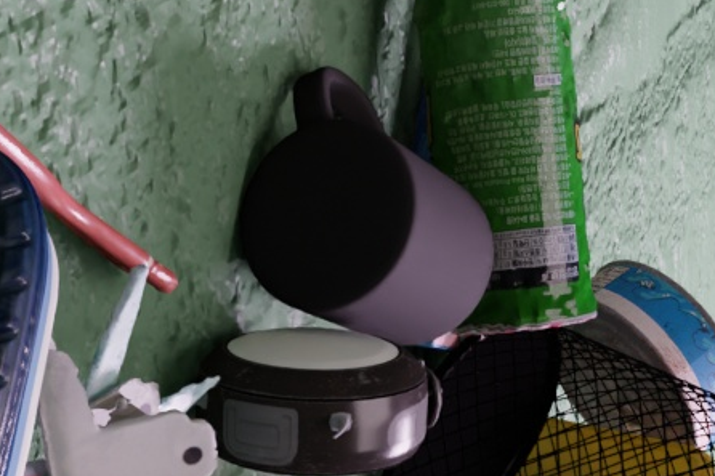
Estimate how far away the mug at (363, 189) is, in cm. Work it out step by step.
Endpoints: (271, 147), (456, 328)
Actual size: about 10.9 cm
Size in pixels = sqrt((456 - 271)^2 + (328 - 147)^2) = 259 px
Focal length: about 1470 px
Distance = focal length * actual size / size in pixels = 1470 * 10.9 / 259 = 61.9 cm
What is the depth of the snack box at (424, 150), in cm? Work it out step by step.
Endpoints: (422, 79), (440, 350)
Actual size: about 14.0 cm
Size in pixels = sqrt((440 - 422)^2 + (350 - 79)^2) = 272 px
Distance = focal length * actual size / size in pixels = 1470 * 14.0 / 272 = 75.7 cm
